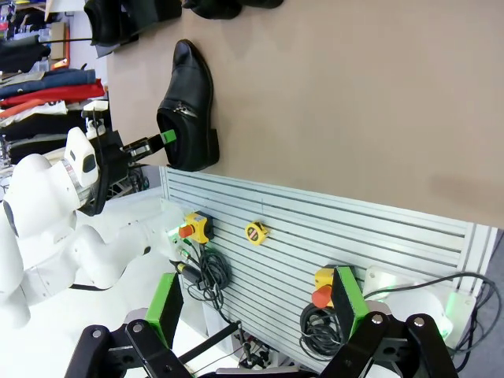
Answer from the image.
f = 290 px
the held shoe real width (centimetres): 10.3
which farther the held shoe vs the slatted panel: slatted panel
